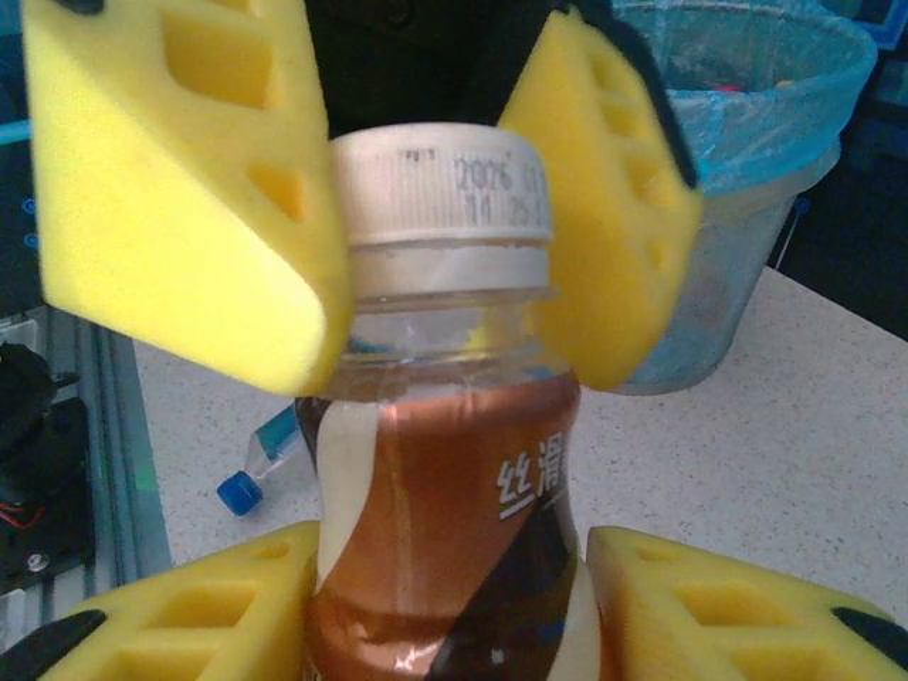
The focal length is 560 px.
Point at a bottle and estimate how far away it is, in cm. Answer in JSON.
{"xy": [451, 578], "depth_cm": 6.0}
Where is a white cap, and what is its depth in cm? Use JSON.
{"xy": [443, 199], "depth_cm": 6.0}
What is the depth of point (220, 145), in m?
0.05
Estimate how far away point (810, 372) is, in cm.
53.7
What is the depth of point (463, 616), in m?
0.06
